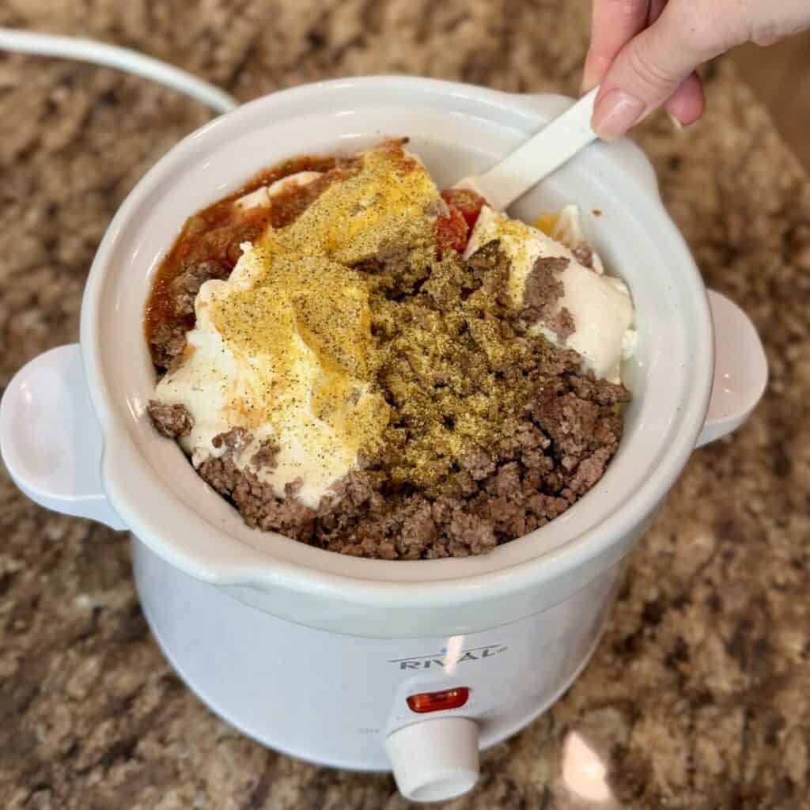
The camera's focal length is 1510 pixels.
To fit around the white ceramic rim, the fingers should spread 16.5 cm.
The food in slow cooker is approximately 14.9 cm in width.
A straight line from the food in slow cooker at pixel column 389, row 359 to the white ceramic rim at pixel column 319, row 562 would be 7.9 cm long.
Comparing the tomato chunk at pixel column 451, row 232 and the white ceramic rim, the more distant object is the tomato chunk.
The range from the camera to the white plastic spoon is 50.5 cm.
